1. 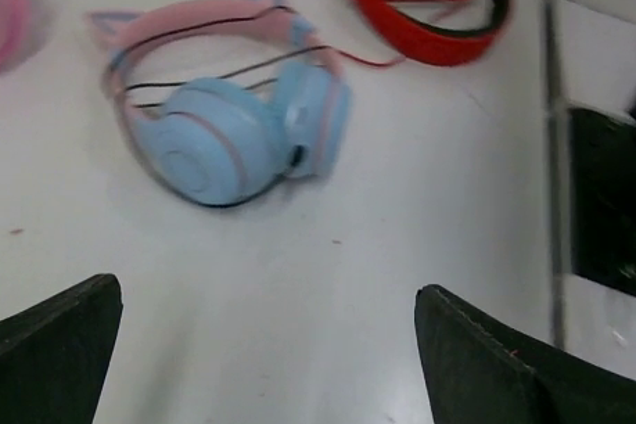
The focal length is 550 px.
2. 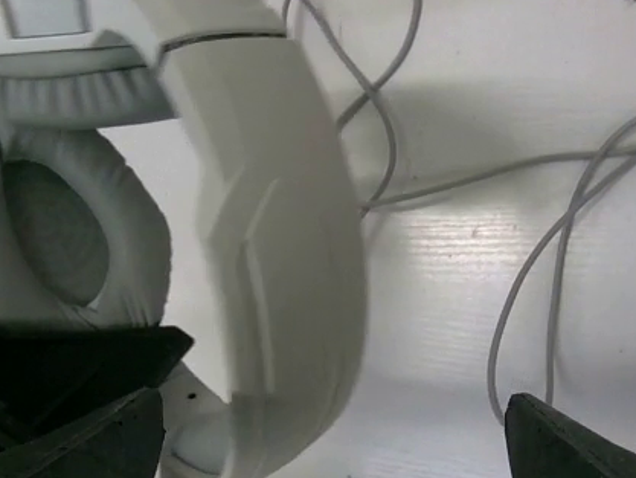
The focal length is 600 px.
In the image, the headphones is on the left.
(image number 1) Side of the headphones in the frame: left.
